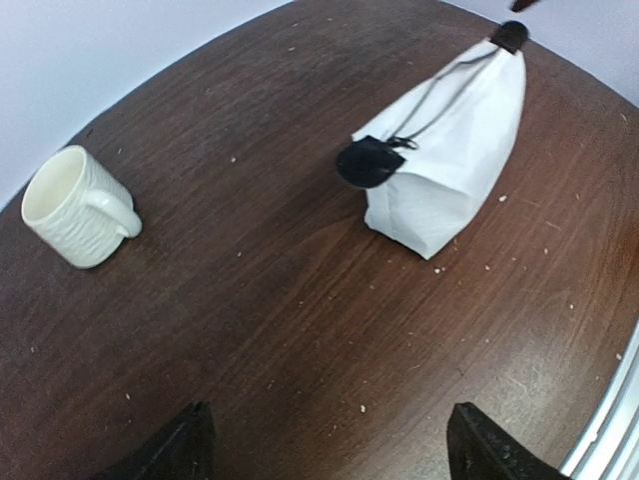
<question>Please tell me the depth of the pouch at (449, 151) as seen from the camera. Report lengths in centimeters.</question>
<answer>Approximately 20.6cm</answer>
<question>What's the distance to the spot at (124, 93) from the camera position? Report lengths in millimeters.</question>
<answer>Approximately 438mm</answer>
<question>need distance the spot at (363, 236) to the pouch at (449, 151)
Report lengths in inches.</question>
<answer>Approximately 4.2in</answer>
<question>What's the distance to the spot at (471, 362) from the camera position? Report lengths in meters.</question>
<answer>Approximately 0.226m</answer>
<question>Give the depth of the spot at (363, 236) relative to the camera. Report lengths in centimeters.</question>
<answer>Approximately 28.2cm</answer>
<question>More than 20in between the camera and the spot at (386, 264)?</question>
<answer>Nope</answer>
